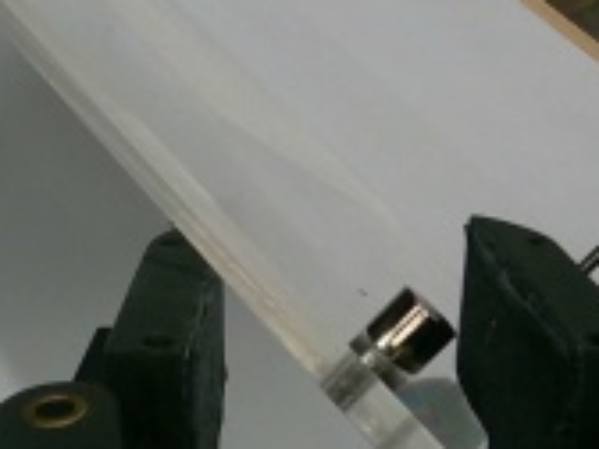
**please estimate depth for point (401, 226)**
roughly 33 centimetres

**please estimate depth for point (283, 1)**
roughly 41 centimetres

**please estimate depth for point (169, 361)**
roughly 7 centimetres

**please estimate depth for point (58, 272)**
roughly 26 centimetres

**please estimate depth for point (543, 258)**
roughly 9 centimetres

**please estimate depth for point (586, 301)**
roughly 8 centimetres

